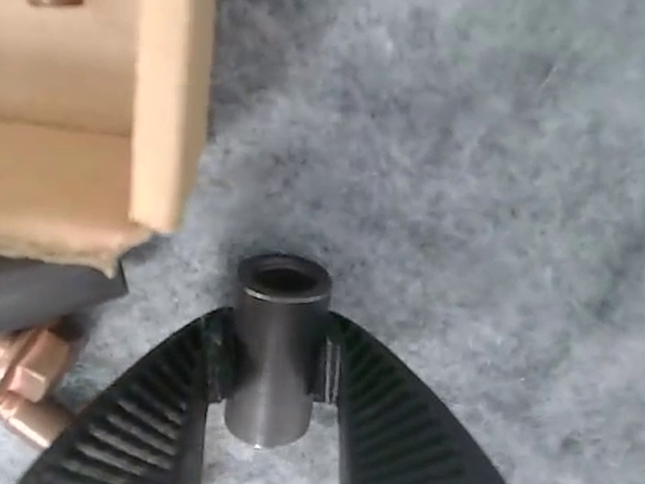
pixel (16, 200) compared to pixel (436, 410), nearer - Pixel (16, 200)
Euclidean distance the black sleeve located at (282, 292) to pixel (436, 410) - 1.3 inches
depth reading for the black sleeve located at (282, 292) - 4.2 inches
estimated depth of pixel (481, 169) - 4.5 inches
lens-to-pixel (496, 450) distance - 5.3 inches
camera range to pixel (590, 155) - 4.4 inches
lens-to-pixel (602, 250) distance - 4.7 inches
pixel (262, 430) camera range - 4.7 inches
